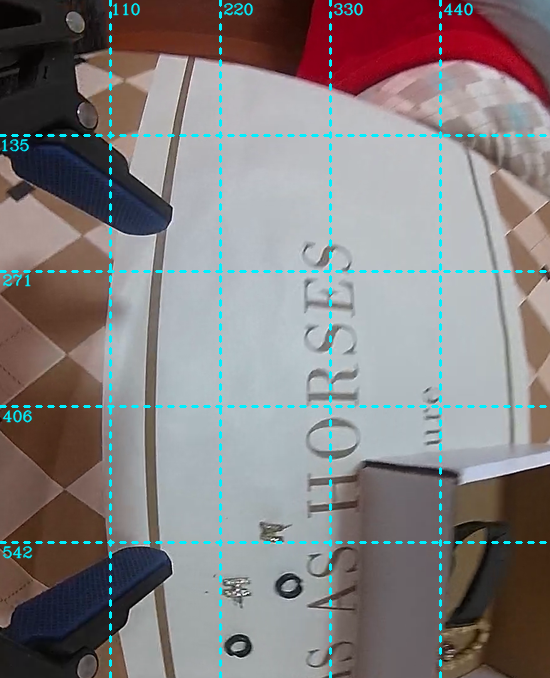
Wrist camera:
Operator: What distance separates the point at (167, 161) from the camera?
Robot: ~19.5cm
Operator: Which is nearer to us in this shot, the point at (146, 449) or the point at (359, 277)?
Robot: the point at (146, 449)
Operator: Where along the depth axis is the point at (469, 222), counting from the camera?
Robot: ~25.3cm
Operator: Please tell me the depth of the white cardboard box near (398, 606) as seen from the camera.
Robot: ~13.7cm
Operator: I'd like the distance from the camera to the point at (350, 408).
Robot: ~19.2cm
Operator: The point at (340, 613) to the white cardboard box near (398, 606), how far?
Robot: ~4.4cm
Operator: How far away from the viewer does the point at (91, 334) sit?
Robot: ~16.4cm
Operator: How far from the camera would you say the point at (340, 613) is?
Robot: ~16.6cm
